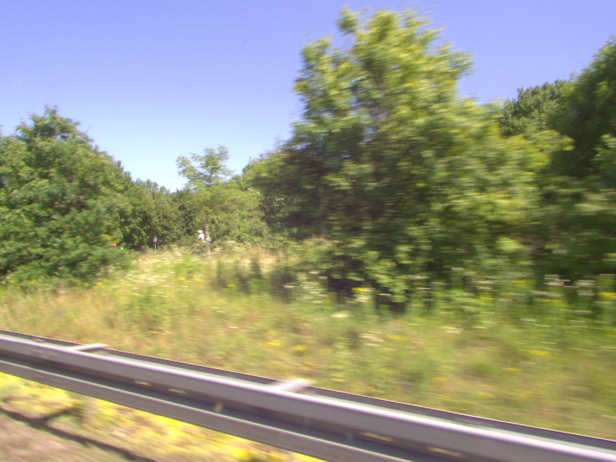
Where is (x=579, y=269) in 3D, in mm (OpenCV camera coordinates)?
(3320, 455, 5699)

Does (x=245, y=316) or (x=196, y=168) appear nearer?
(x=245, y=316)

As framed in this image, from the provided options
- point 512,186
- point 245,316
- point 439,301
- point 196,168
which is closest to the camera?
point 439,301

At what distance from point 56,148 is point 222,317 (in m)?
7.50

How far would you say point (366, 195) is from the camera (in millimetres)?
7114

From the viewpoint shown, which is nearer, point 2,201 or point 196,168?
point 2,201

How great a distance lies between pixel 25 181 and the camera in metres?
11.6

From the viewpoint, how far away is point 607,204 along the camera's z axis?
5.43 metres

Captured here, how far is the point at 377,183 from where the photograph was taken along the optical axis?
23.6 ft

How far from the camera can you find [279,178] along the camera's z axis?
835cm

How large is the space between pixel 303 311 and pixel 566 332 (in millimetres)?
3206

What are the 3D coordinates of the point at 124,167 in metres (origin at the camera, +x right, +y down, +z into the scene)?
(-26.60, -8.88, 64.55)

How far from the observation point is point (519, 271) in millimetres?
6393

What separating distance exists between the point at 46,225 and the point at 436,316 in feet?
30.7

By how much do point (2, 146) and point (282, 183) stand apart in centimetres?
910

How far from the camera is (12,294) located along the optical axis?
8.80 meters

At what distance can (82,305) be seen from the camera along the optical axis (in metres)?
8.32

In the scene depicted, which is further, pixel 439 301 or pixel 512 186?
pixel 512 186

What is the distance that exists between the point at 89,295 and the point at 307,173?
5.23 m

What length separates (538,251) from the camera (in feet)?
21.9

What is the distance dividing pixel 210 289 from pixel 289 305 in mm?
2120

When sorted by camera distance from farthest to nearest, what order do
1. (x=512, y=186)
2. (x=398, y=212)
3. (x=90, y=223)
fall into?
(x=90, y=223)
(x=398, y=212)
(x=512, y=186)

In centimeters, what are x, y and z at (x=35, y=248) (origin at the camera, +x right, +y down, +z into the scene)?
(-664, 42, 1068)
